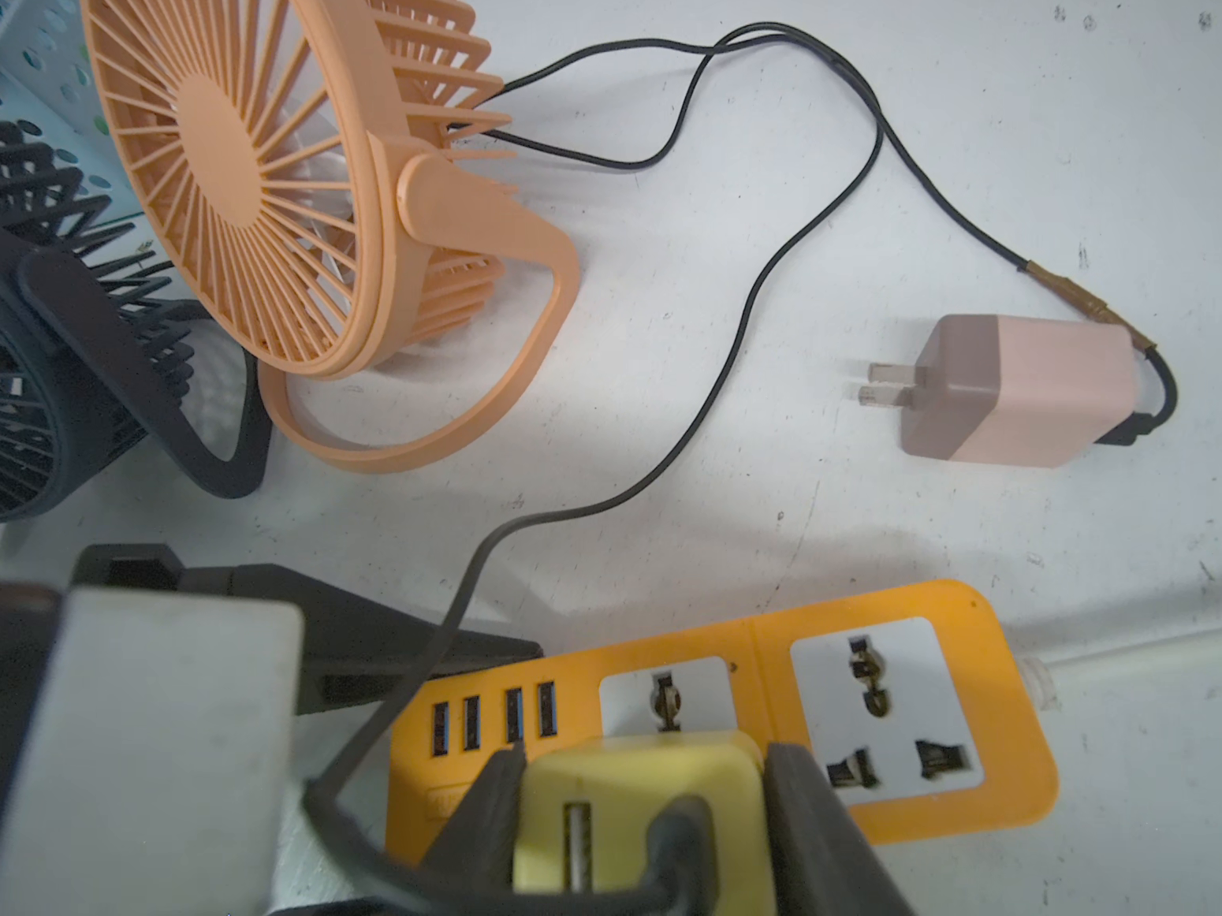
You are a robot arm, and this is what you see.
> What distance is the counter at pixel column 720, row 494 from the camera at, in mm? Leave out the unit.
180
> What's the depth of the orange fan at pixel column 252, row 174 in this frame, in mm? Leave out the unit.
153
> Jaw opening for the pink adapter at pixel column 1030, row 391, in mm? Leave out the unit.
42
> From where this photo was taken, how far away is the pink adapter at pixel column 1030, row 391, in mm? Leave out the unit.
143
